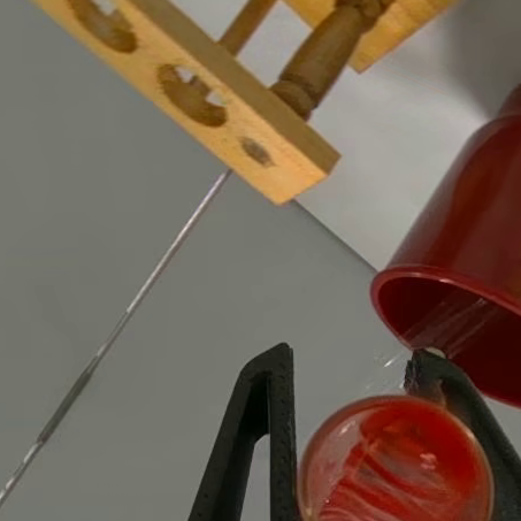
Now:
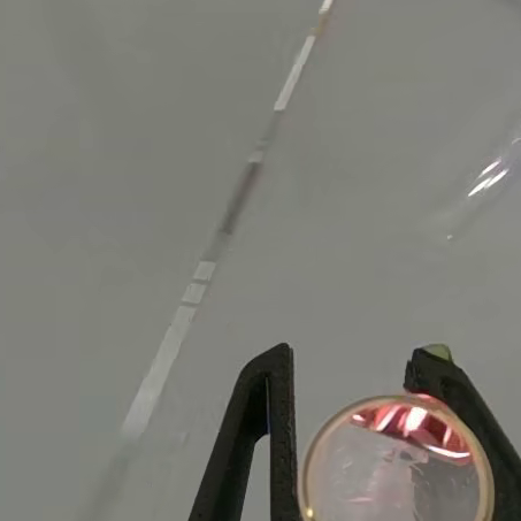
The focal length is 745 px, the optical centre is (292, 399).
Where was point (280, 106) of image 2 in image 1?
[130, 309]
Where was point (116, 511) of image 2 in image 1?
out of view
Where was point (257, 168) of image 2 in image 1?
[92, 375]
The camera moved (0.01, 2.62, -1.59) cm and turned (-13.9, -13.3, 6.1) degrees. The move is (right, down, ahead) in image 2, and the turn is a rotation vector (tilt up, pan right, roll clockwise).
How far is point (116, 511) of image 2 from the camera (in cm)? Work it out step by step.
In image 1: out of view, so can't triangulate
Depth ≈ 46.1 cm
